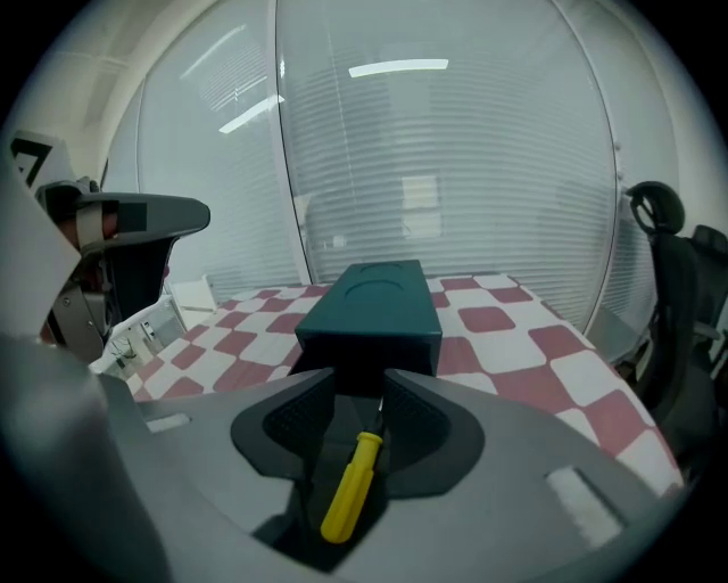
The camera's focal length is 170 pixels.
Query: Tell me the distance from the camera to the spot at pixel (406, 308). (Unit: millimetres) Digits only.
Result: 180
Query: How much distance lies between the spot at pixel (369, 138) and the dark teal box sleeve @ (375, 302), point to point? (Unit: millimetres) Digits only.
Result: 370
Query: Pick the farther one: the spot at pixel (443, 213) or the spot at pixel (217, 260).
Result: spot at pixel (217, 260)
